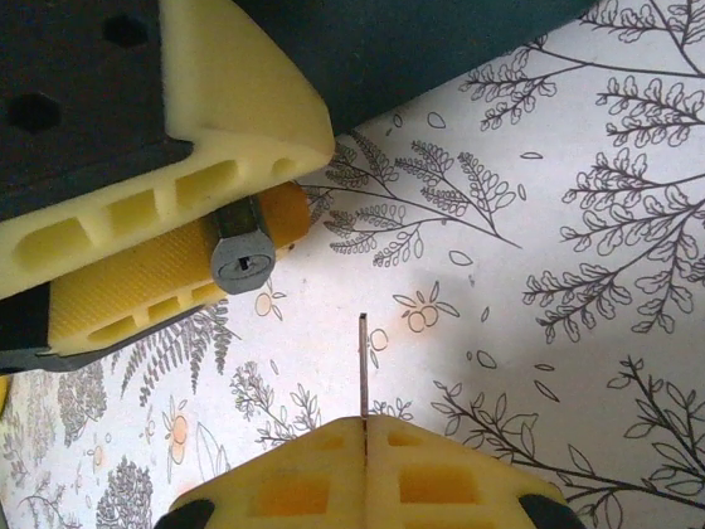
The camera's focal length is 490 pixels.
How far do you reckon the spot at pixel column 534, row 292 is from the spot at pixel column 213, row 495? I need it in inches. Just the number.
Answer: 2.8
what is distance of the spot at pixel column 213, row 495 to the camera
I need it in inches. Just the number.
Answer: 2.6
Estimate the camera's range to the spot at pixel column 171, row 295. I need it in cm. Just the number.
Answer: 10.9
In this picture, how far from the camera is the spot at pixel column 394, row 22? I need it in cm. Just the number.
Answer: 10.3
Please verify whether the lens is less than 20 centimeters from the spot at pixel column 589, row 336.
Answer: yes
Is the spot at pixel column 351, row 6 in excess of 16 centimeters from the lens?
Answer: no
